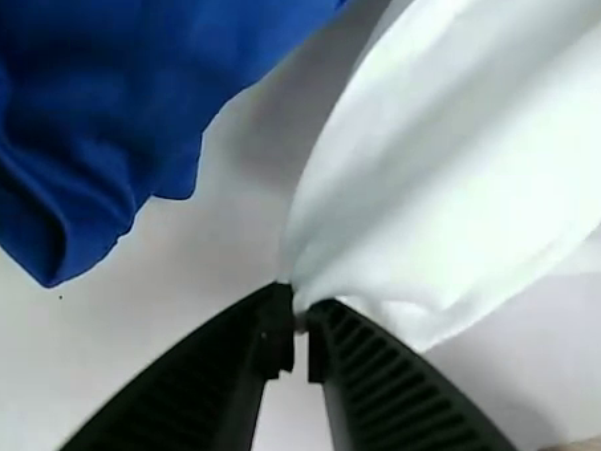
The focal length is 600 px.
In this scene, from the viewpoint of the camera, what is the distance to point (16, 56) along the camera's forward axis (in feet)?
0.512

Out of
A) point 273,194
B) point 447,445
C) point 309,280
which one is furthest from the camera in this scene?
point 273,194

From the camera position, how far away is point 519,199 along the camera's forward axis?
16.4 centimetres

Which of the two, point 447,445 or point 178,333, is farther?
point 178,333

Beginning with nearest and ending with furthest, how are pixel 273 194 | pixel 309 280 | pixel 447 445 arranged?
pixel 447 445, pixel 309 280, pixel 273 194

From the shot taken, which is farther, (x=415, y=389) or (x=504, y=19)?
(x=504, y=19)

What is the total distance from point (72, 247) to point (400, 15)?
9.9 centimetres

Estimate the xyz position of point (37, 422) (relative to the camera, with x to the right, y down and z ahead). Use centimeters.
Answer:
(-9.7, 7.3, 22.8)

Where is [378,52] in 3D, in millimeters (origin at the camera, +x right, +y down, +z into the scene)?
(20, -44, 152)

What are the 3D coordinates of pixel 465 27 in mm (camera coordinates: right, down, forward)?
(43, -52, 155)

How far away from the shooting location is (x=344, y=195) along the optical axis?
15.6cm

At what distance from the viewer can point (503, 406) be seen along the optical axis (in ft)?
0.656

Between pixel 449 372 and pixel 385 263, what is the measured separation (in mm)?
66

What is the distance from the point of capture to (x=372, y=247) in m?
0.152

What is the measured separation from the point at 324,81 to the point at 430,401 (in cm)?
10.6

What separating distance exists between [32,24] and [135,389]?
3.80 inches

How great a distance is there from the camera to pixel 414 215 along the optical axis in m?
0.156

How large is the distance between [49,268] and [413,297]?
94 mm

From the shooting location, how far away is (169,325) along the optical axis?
208mm

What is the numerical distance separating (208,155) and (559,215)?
0.106 metres

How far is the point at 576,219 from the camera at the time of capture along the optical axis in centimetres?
17.1

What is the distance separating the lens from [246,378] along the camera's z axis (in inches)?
4.20

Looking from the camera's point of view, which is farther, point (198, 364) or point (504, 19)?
point (504, 19)
